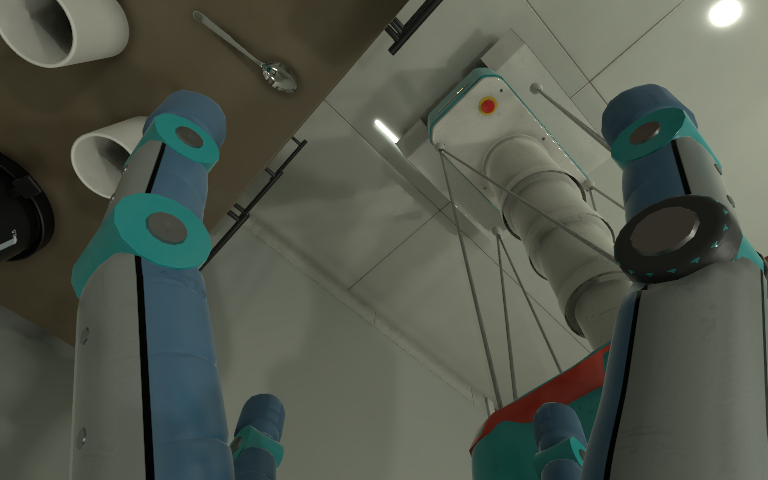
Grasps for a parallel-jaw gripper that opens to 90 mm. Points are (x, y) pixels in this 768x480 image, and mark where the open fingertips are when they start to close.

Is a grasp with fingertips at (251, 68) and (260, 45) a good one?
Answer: Yes

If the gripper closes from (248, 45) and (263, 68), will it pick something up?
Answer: No

